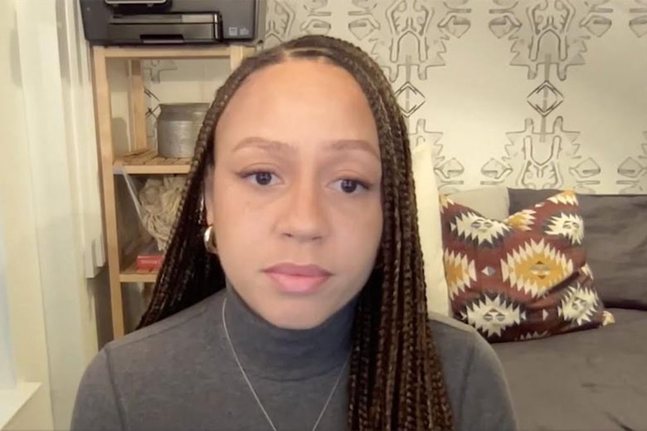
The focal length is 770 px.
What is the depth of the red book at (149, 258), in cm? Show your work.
Edge pixels: (135, 259), (163, 259)
Real span ≈ 7.3 cm
Span in the image = 163 − 135 = 28 px
Depth = focal length × real span / span in the image = 770 × 7.3 / 28 = 200.8 cm
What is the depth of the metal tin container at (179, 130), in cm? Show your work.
Edge pixels: (183, 103), (183, 158)
Real span ≈ 14.6 cm
Span in the image = 158 − 103 = 55 px
Depth = focal length × real span / span in the image = 770 × 14.6 / 55 = 204.4 cm
